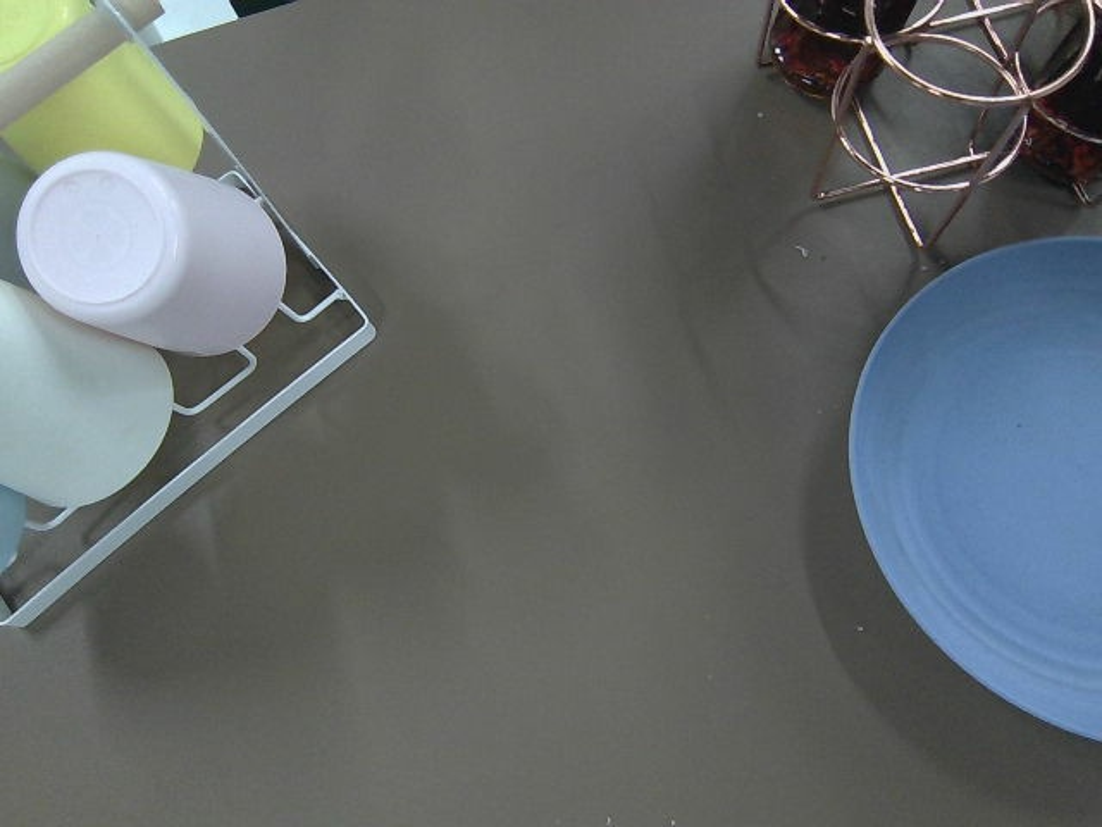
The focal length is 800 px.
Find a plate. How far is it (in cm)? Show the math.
Position in the image: (1001, 500)
Edge pixels: (975, 257), (975, 677)
Apparent span = 677 - 257 = 420 px
Actual span ≈ 19.0 cm
Depth = focal length × actual span / apparent span = 800 × 19.0 / 420 = 36.2 cm
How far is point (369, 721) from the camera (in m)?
0.36
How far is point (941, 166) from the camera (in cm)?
41.8
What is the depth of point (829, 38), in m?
0.39
